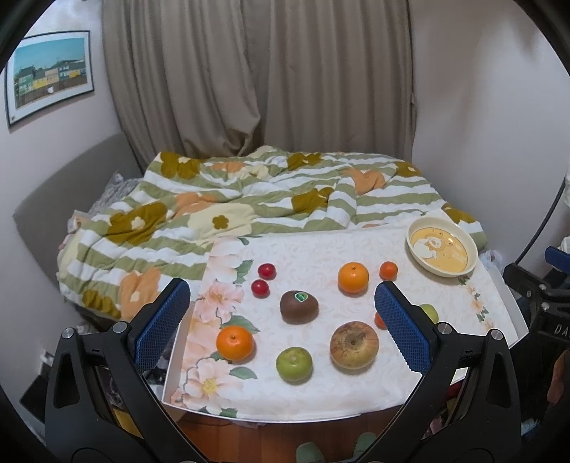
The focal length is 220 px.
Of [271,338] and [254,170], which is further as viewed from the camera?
[254,170]

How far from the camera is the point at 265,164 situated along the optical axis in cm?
124.4

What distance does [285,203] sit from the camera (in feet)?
3.017

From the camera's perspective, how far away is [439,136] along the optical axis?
1015 millimetres

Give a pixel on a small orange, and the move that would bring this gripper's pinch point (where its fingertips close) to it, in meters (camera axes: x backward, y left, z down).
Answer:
(388,271), offset (-0.246, -0.198, 0.066)

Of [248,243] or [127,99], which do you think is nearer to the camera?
[248,243]

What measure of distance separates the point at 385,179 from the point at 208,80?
3.995 feet

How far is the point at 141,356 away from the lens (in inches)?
2.24

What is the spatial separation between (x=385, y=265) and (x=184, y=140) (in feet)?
4.751

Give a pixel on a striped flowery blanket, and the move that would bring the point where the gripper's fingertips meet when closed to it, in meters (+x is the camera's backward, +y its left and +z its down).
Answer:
(213, 200), offset (-0.856, 0.325, -0.118)

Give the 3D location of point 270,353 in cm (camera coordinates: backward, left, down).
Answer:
(-29.9, 2.1, 21.3)

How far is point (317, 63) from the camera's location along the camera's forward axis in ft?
3.851

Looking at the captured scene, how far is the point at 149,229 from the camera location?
87.4cm

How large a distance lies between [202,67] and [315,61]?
73.1 cm

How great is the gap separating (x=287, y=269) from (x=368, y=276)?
0.536 feet

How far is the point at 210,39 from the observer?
0.945m

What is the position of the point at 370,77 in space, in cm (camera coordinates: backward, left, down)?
(-119.5, -59.3, -96.1)

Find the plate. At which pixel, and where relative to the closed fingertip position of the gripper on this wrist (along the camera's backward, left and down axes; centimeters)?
(413, 249), offset (-27.1, -27.2, 3.1)

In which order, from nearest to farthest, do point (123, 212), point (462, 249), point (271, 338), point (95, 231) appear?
1. point (271, 338)
2. point (462, 249)
3. point (95, 231)
4. point (123, 212)

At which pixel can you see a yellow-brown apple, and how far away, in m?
[354,343], 0.249 m

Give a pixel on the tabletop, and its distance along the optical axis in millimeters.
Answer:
[320, 255], 465 millimeters

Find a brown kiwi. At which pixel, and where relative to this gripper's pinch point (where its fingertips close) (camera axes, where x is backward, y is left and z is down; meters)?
[298, 306], offset (-0.198, -0.023, 0.106)

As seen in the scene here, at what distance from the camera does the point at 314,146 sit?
1.543 meters
